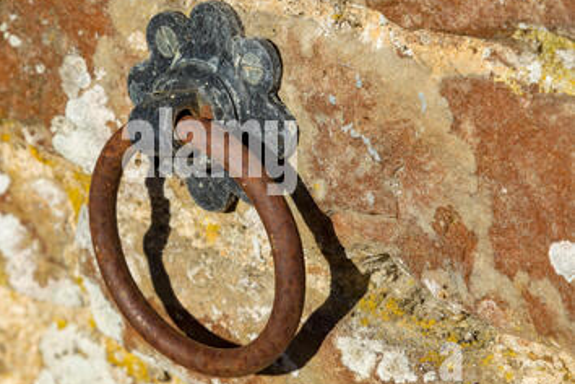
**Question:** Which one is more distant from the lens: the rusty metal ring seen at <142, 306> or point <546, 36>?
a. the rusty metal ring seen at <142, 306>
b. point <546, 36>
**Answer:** a

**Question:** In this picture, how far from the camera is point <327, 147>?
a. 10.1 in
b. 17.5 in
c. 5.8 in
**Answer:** b

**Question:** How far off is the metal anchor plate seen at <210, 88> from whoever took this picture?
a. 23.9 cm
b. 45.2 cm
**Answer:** b

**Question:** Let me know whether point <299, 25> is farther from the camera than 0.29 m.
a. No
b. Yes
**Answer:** b

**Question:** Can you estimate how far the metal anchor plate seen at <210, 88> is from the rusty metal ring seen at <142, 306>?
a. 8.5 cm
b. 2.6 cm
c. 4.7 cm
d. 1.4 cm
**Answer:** a

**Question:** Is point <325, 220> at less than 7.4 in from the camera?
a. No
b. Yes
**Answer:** a

